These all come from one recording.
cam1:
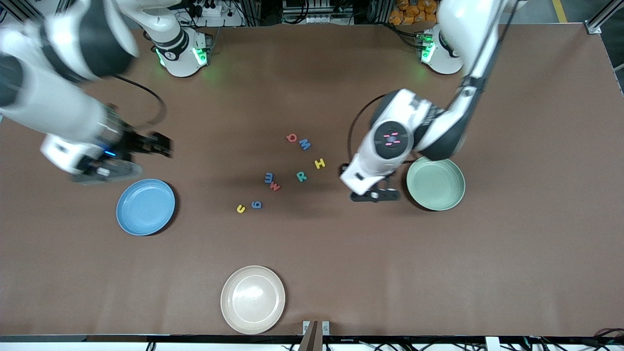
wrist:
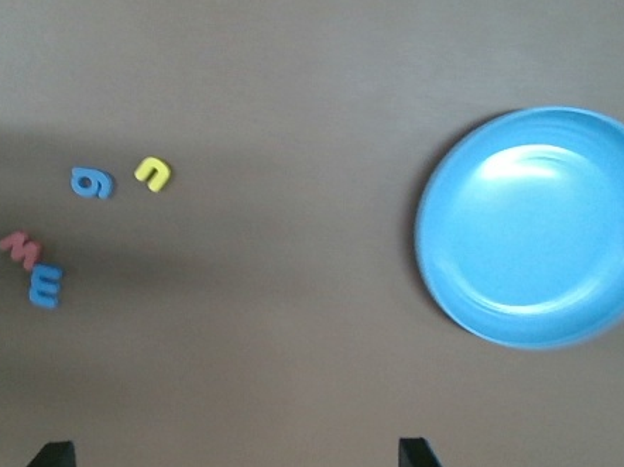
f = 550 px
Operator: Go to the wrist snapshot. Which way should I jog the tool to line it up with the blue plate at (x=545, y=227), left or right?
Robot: Right.
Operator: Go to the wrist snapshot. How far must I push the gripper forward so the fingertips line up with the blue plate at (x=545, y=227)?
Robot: Roughly 29.5 centimeters.
